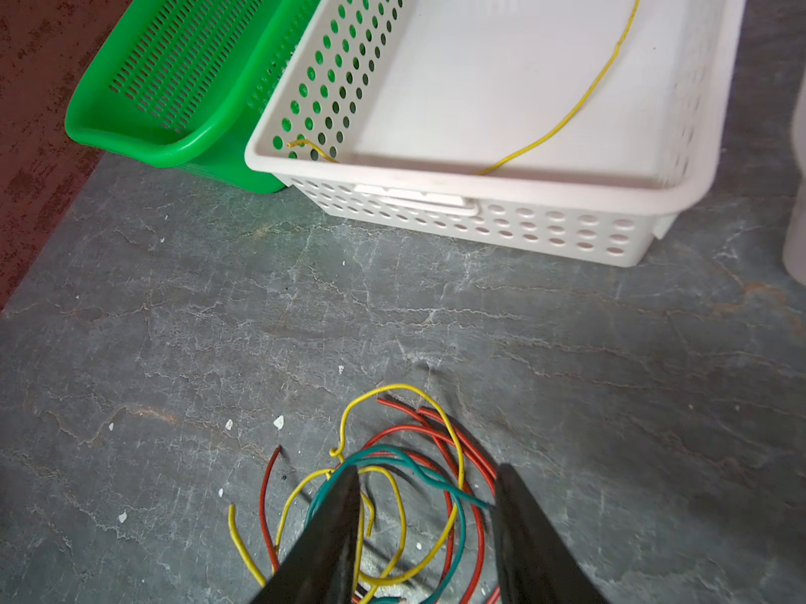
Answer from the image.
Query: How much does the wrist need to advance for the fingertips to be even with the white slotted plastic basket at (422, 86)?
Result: Roughly 11.2 inches ahead of the tips.
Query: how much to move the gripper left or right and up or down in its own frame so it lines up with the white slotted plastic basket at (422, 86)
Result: The gripper should go 0.1 inches to the left and 4.3 inches up.
